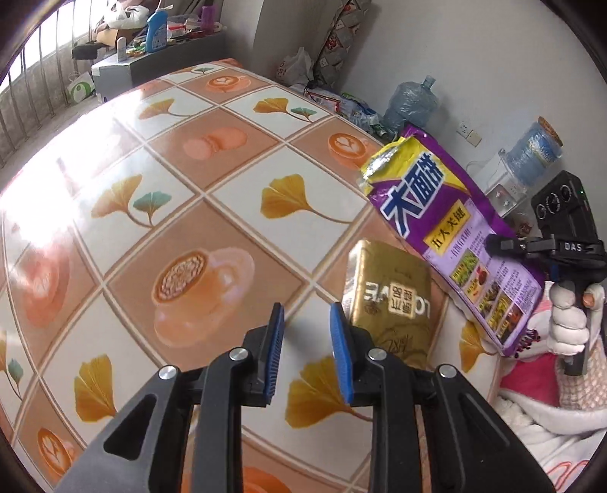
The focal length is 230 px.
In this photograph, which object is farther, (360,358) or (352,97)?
(352,97)

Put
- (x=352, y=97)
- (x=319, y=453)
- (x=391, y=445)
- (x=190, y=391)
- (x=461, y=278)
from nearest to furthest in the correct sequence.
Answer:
1. (x=391, y=445)
2. (x=190, y=391)
3. (x=319, y=453)
4. (x=461, y=278)
5. (x=352, y=97)

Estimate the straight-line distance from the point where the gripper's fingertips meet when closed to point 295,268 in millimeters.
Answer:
33

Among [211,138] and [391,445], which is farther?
[211,138]

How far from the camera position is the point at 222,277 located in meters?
0.13

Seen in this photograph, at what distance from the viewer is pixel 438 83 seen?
94.3 centimetres

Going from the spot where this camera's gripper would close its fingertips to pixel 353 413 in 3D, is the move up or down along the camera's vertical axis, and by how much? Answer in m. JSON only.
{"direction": "down", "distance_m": 0.059}

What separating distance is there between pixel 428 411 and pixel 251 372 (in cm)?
6.3

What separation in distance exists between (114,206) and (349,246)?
18.4 cm

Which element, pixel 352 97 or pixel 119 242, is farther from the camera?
pixel 352 97

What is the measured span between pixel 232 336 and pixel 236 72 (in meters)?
0.36

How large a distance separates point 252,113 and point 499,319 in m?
0.32

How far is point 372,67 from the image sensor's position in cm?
107.9

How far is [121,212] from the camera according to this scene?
13.2 centimetres

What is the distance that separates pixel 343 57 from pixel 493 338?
1.58m

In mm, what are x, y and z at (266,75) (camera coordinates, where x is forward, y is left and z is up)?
(1024, 208, 1023)

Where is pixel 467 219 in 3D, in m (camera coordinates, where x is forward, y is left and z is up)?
(0.161, -0.139, 0.030)

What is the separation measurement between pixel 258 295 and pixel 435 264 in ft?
0.44

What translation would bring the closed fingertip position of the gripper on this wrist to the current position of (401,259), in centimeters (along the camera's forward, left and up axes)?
(0.0, -5.8, 3.2)

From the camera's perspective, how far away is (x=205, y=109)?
20.5cm

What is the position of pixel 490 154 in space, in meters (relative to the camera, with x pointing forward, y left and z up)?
(1.072, -1.244, 0.673)

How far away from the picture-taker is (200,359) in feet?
0.36

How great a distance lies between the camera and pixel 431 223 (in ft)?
0.55

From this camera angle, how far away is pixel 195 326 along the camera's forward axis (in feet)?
0.38

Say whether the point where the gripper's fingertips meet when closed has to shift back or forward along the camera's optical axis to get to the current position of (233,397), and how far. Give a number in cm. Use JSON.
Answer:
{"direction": "back", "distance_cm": 7.3}

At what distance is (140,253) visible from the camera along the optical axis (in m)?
0.12

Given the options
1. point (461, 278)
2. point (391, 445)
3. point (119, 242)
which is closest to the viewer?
point (391, 445)
